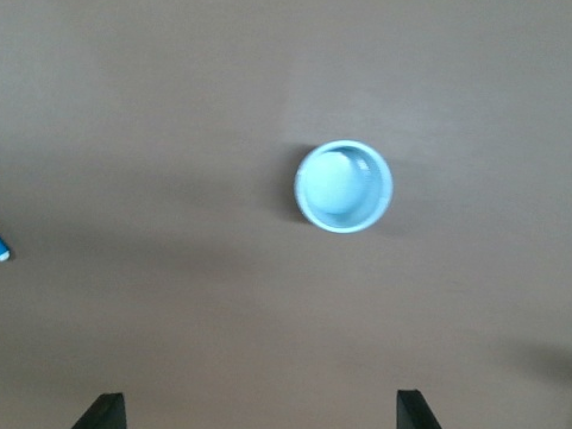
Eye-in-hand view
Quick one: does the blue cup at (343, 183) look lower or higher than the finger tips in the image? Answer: Higher.
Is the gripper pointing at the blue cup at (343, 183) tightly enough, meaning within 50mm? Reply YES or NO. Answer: NO.
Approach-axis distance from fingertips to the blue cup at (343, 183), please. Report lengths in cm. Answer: 37.6
